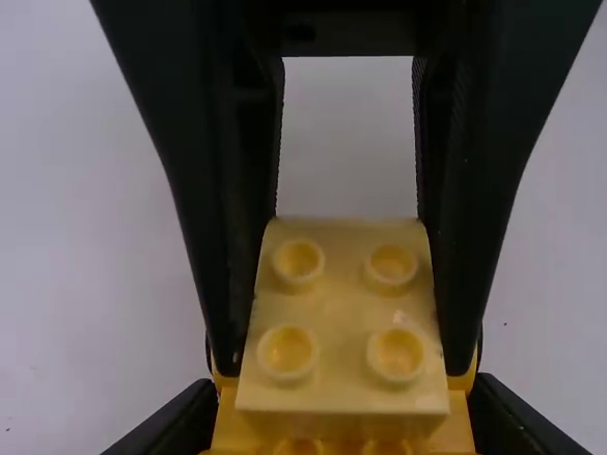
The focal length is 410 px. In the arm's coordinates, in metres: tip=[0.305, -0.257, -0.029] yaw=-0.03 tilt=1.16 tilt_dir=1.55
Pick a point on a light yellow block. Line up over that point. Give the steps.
Light yellow block: pixel (328, 378)
Spot straight below the gripper: (343, 399)
Error right in the picture ≈ -0.002 m
Error up in the picture ≈ -0.008 m (as if seen from straight overhead; perspective puts the point's pixel above the landing spot)
Picture right, in the arm's axes = (cos(yaw), sin(yaw)) = (cos(-0.03), sin(-0.03)) = (1.000, -0.030)
Picture up, in the arm's axes = (-sin(yaw), cos(yaw)) = (0.030, 1.000)
Move = error right · picture right + error up · picture up = -0.002 · (1.000, -0.030) + (-0.008) · (0.030, 1.000) = (-0.002, -0.008) m
Target = tip + move = (0.305, -0.257) + (-0.002, -0.008) = (0.303, -0.265) m
Length of the move = √((-0.002)² + (-0.008)²) = 0.008 m
Lined up already (within 0.02 m)? 0.008 < 0.02, so yes
